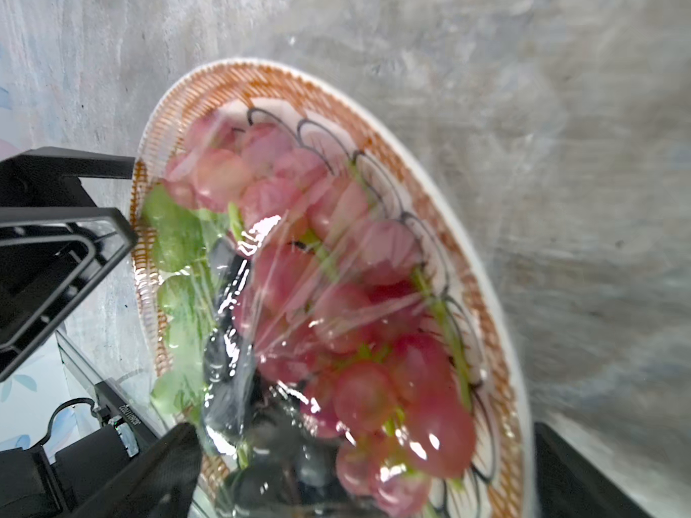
To point right at the round grape plate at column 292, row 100, I need to shift 2.4cm left and 7.9cm up.
For the fingertips to be even with the round grape plate, the arm must advance 4.6cm.
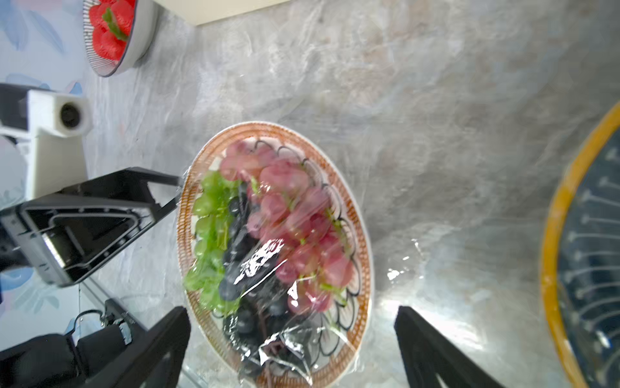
To point right at the round grape plate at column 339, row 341, I need to shift 2.8cm right and 6.4cm down.
For the fingertips to be even with the plastic wrap at column 274, row 283, the arm must advance 5.1cm.
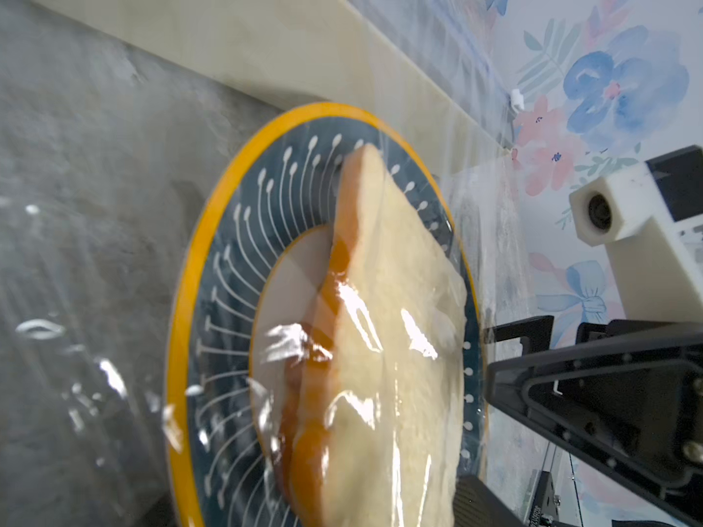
To point right at the plate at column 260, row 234, I need to shift 2.3cm left and 5.7cm up.
For the fingertips to be even with the plate, the arm must advance 4.2cm.
